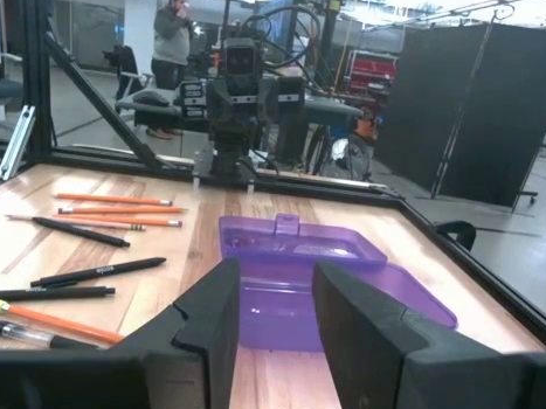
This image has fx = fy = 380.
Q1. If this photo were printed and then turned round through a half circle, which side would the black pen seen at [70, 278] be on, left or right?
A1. right

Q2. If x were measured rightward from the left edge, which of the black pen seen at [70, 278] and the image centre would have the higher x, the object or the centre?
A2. the centre

